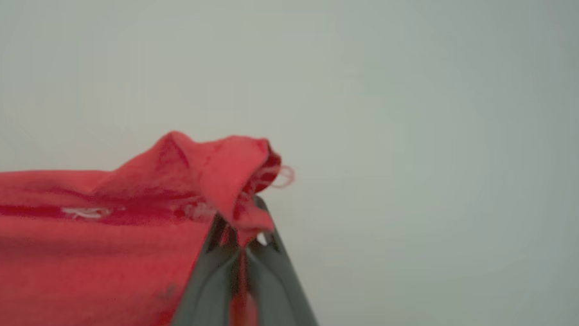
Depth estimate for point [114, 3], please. Roughly 10.2 inches.
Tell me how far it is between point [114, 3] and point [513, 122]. Roughly 14.1 inches.
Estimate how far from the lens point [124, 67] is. Roughly 10.8 inches.
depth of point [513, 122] Roughly 11.7 inches.
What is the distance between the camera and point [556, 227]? Roughly 12.0 inches.
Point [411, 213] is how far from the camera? Roughly 12.3 inches.
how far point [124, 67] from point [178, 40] Roughly 2.3 inches.
